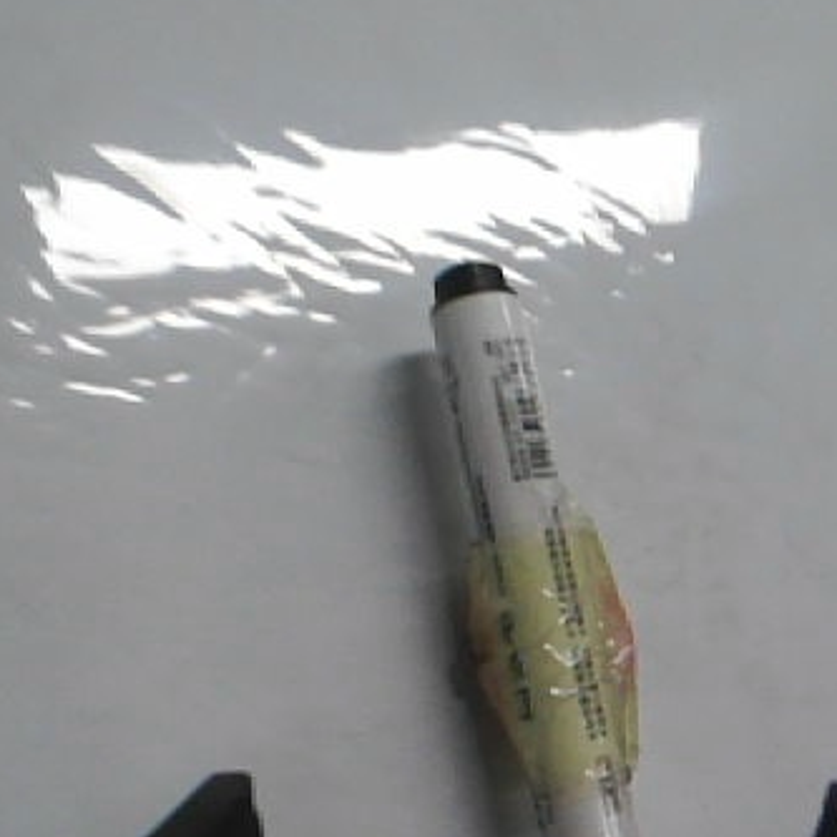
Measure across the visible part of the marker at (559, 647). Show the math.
Actual size ≈ 2.8 cm
Endpoints: (473, 669), (631, 630)
Size in pixels = sqrt((631 - 473)^2 + (669 - 630)^2) = 163 px
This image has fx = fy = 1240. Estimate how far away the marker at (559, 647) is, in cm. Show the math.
Distance from the camera = focal length * actual size / size in pixels = 1240 * 2.8 / 163 = 21.3 cm
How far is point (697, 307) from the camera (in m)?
0.239
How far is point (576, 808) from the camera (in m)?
0.200
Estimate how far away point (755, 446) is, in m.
0.238
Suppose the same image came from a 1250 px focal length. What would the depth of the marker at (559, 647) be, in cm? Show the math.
Distance from the camera = focal length * actual size / size in pixels = 1250 * 2.8 / 163 = 21.5 cm
